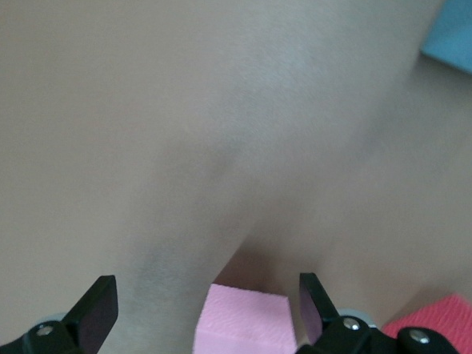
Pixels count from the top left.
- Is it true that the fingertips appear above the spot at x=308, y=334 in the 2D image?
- Yes.
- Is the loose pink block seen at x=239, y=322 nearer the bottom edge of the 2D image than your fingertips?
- Yes.
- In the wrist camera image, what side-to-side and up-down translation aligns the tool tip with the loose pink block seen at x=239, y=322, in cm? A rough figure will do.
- Correction is 2 centimeters to the right and 5 centimeters down.
